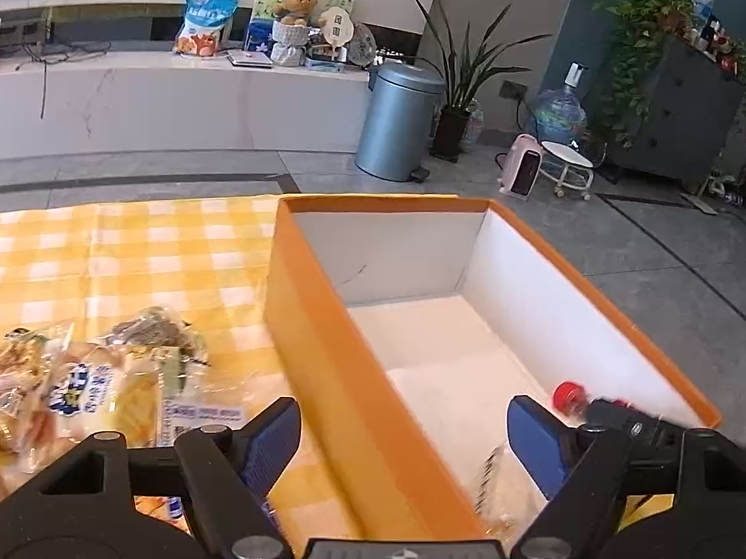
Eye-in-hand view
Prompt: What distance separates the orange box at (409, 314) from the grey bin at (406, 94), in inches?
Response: 50.3 inches

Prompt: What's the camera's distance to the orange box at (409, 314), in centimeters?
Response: 46.4 centimeters

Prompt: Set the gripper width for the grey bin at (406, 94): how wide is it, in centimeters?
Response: 23.2 centimeters

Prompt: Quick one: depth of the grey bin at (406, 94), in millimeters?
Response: 1557 millimeters

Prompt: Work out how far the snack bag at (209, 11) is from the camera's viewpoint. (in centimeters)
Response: 142.5 centimeters

